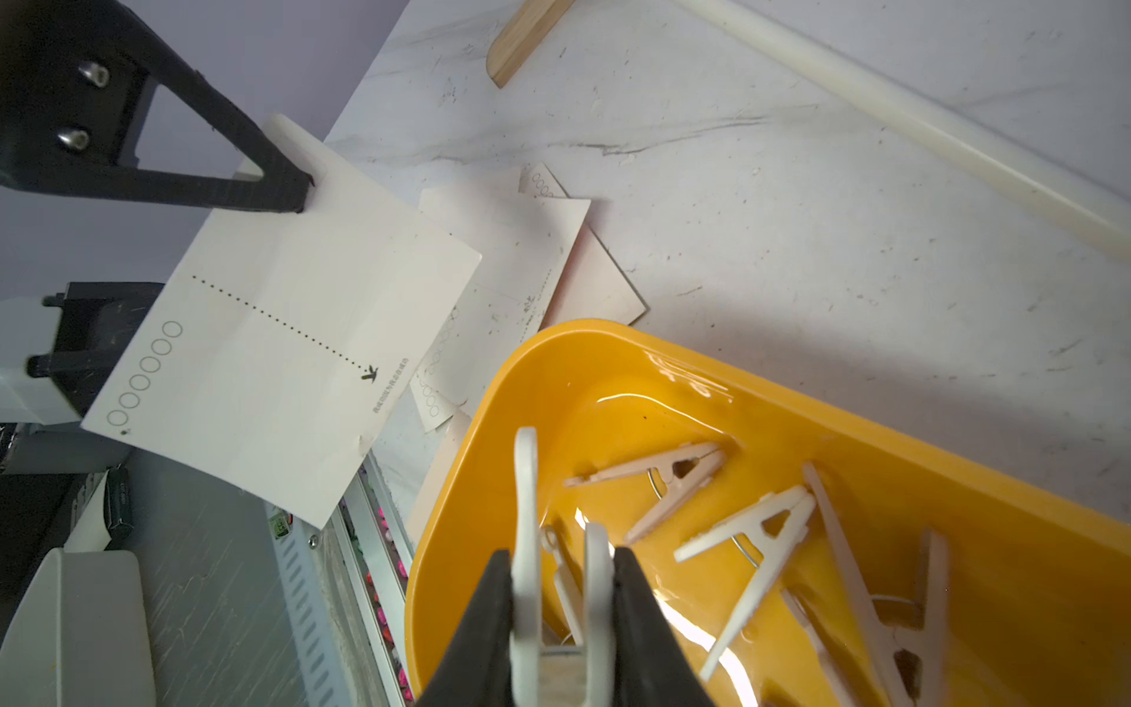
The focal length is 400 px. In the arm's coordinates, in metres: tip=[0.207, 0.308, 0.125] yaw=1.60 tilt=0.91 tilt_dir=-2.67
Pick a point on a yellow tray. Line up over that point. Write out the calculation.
Yellow tray: at (618, 396)
Going straight down, the gripper lands at: (560, 570)
Error right in the picture ≈ -0.021 m, after correcting for the viewing angle (in raw pixels, the point is right of the landing spot)
Error up in the picture ≈ 0.062 m
Picture right, in the arm's axes = (cos(yaw), sin(yaw)) = (cos(1.60), sin(1.60)) = (-0.029, 1.000)
Picture up, in the arm's axes = (-sin(yaw), cos(yaw)) = (-1.000, -0.029)
Move = error right × picture right + error up × picture up = -0.021 × (-0.029, 1.000) + 0.062 × (-1.000, -0.029) = (-0.061, -0.023) m
New position = tip + move = (0.207, 0.308) + (-0.061, -0.023) = (0.146, 0.285) m
Distance to move = √((-0.061)² + (-0.023)²) = 0.065 m
Already lined up (within 0.02 m)? 0.065 ≥ 0.02, so no
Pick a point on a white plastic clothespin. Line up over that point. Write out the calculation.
White plastic clothespin: at (889, 641)
Going straight down, the gripper lands at: (560, 570)
Error right in the picture ≈ 0.072 m
Error up in the picture ≈ -0.025 m
Picture right, in the arm's axes = (cos(yaw), sin(yaw)) = (cos(1.60), sin(1.60)) = (-0.029, 1.000)
Picture up, in the arm's axes = (-sin(yaw), cos(yaw)) = (-1.000, -0.029)
Move = error right × picture right + error up × picture up = 0.072 × (-0.029, 1.000) + (-0.025) × (-1.000, -0.029) = (0.023, 0.073) m
New position = tip + move = (0.207, 0.308) + (0.023, 0.073) = (0.230, 0.381) m
Distance to move = √(0.023² + 0.073²) = 0.077 m
Already lined up (within 0.02 m)? 0.077 ≥ 0.02, so no
